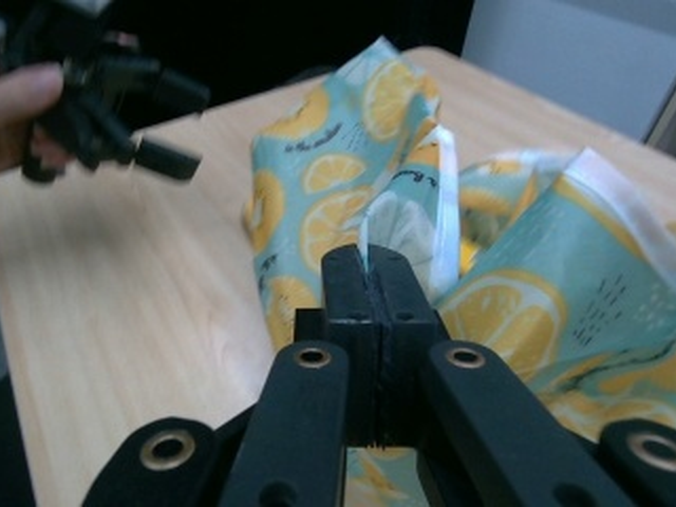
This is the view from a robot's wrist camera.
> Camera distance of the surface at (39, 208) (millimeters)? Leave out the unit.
410
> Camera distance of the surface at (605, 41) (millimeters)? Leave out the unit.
1334
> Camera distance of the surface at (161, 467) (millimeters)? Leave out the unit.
52
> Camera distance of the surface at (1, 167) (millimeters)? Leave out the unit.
319
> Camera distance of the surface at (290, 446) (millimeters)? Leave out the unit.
53
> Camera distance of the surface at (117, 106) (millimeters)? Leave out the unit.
336
